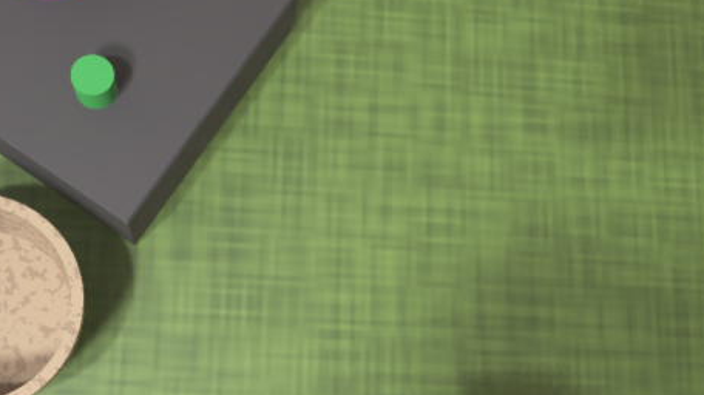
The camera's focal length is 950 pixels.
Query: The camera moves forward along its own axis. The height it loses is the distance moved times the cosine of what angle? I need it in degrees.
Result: 17
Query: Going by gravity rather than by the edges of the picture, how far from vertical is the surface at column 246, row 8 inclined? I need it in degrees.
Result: 90
